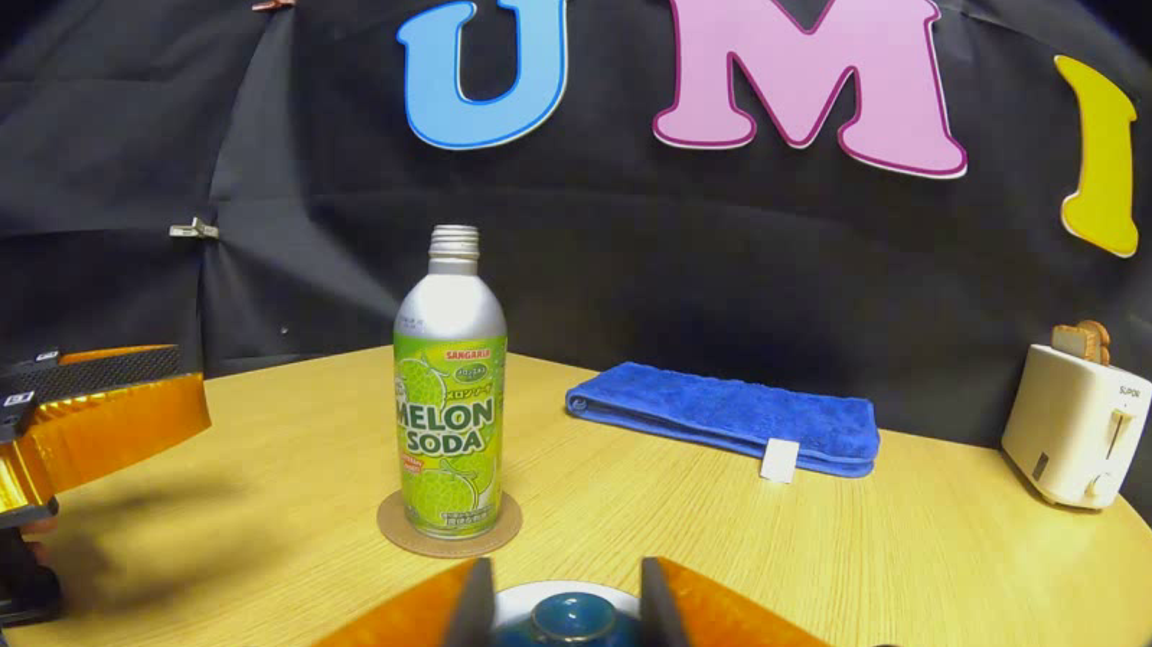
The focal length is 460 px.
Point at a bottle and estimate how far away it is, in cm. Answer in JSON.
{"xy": [453, 324], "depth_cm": 22.5}
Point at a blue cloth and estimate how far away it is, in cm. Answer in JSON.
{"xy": [728, 415], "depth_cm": 48.2}
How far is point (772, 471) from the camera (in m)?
0.383
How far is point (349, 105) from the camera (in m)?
0.723
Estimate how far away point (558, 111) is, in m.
0.556
